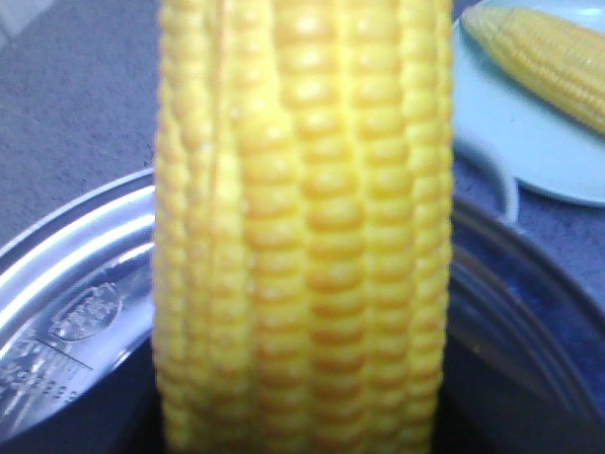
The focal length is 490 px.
Operator: How far off is the point at (441, 435) from whoever took this picture (centimeters)?
Robot: 8.4
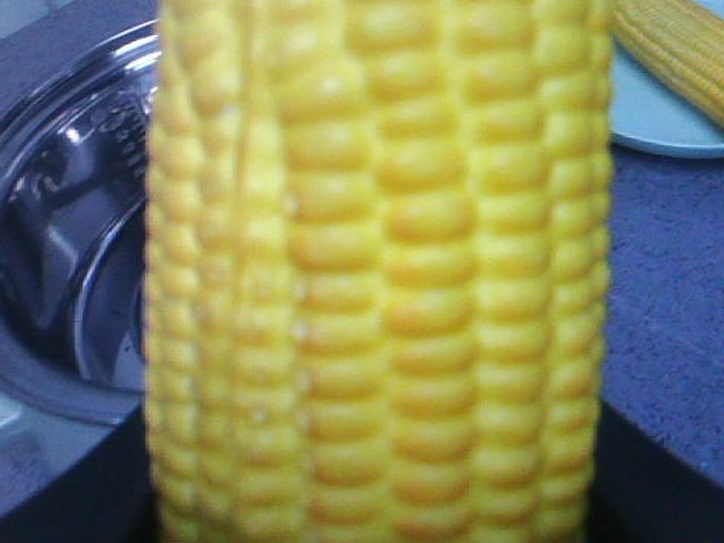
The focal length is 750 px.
Operator: How far off is the point at (686, 0) from whoever took this picture (centimeters)?
Robot: 47.4
